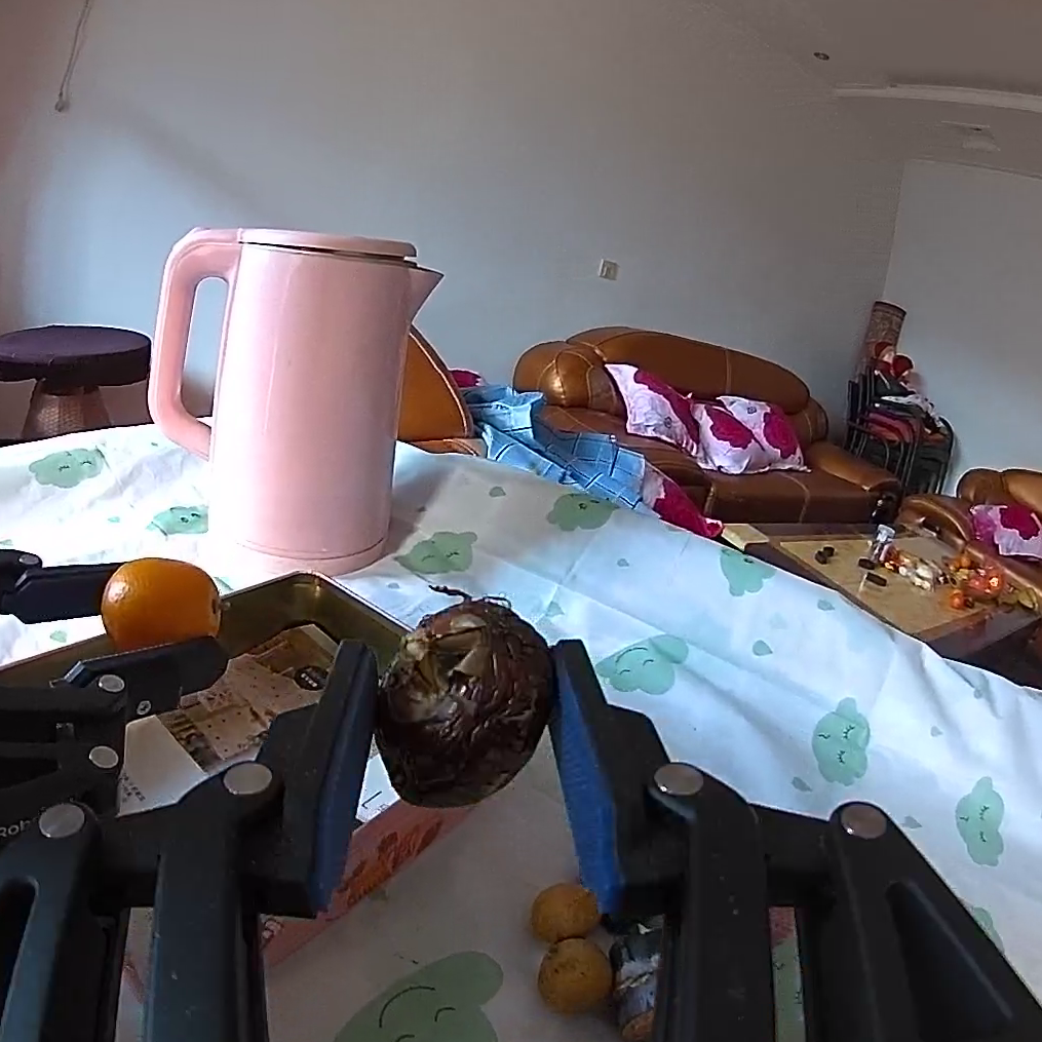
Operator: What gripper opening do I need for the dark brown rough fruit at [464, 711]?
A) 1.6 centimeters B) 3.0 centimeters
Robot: B
